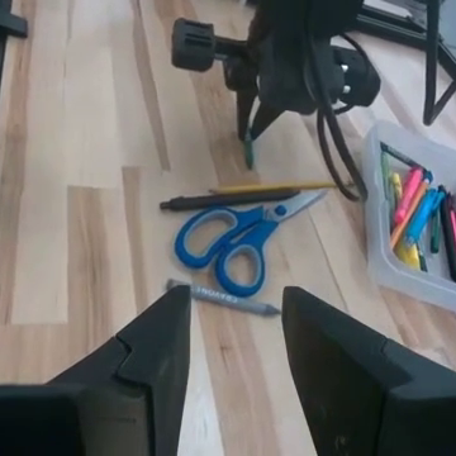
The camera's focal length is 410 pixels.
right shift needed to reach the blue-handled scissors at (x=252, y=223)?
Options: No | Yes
Yes

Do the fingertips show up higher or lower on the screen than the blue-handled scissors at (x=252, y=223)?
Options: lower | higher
lower

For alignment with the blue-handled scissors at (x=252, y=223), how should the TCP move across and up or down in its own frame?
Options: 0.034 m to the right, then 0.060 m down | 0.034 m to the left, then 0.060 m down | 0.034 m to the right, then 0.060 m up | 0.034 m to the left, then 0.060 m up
0.034 m to the right, then 0.060 m down

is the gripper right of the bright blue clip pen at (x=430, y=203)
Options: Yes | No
No

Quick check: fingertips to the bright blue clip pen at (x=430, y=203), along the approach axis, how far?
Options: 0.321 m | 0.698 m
0.321 m

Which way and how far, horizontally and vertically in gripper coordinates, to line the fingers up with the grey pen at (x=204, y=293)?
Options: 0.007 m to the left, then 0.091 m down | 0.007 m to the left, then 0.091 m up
0.007 m to the left, then 0.091 m down

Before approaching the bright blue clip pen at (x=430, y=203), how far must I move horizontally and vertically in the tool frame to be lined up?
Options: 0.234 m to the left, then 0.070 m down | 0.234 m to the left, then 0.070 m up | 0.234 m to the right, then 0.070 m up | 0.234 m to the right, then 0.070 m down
0.234 m to the right, then 0.070 m down

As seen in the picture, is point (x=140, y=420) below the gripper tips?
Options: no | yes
yes

